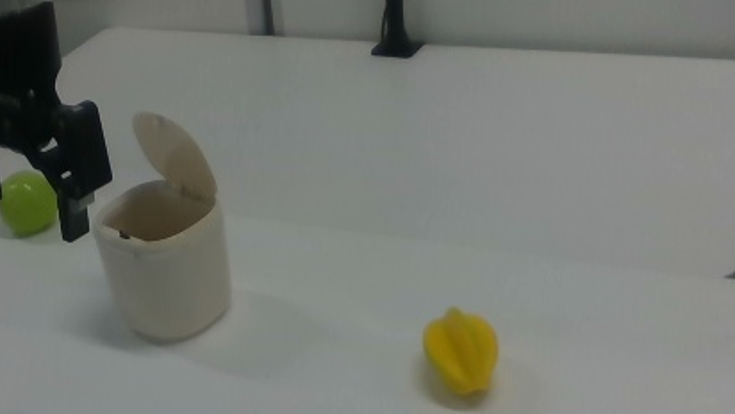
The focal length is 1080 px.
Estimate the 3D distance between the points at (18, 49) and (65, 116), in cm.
5.1
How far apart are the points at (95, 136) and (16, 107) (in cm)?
5.8
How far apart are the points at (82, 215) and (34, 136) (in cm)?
6.4
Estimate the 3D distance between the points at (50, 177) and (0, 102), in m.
0.06
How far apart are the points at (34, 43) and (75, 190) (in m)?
0.10
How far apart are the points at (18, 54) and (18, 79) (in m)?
0.02
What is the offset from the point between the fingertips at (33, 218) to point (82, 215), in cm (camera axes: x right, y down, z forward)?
4.3, 0.0, -4.1
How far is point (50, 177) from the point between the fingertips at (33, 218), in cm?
6.7
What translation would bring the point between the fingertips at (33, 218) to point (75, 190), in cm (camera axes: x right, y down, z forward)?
4.2, -1.6, -7.0
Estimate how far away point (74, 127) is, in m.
0.70
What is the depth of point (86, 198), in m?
0.75
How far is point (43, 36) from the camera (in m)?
0.70
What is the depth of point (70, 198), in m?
0.74
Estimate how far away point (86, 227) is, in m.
0.76
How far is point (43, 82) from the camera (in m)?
0.71
